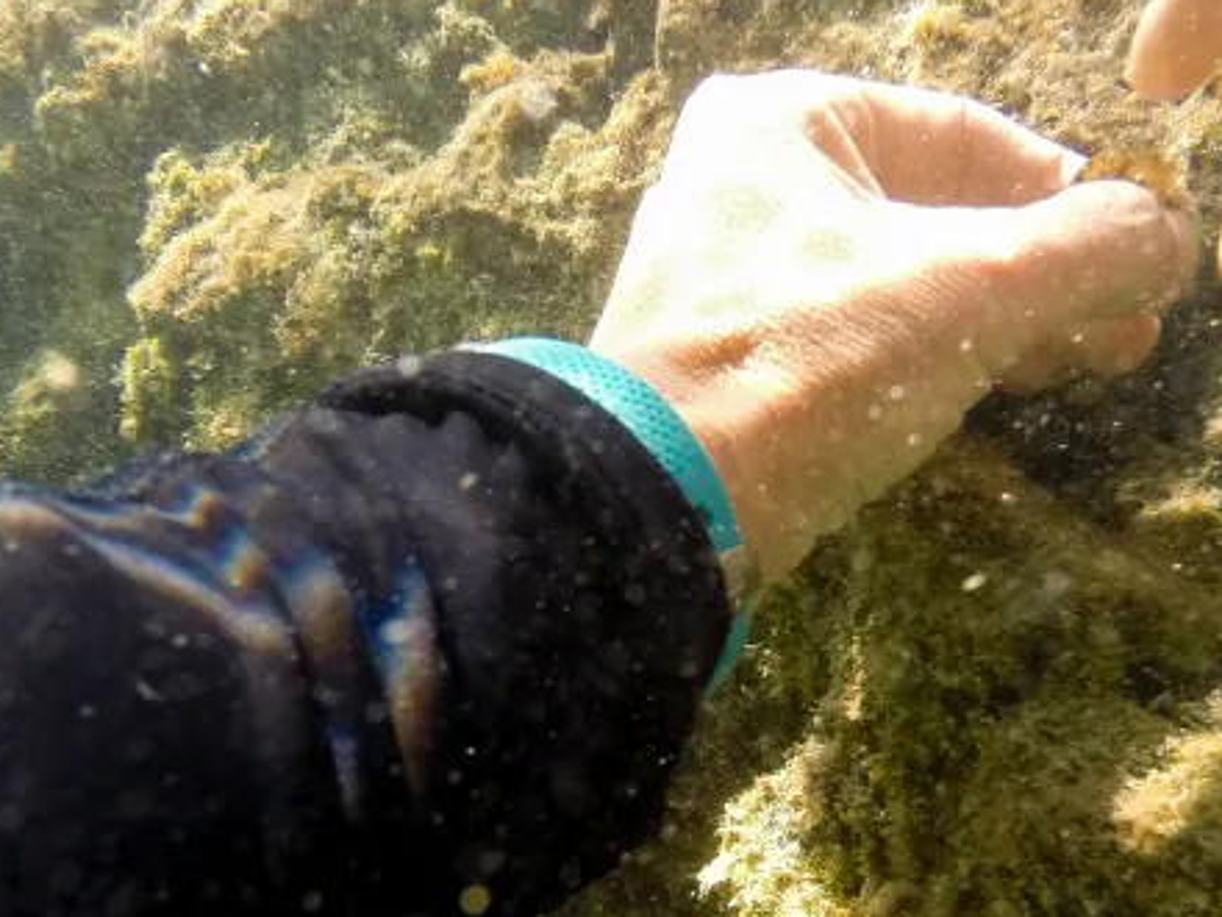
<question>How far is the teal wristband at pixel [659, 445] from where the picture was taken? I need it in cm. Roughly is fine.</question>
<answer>27 cm</answer>
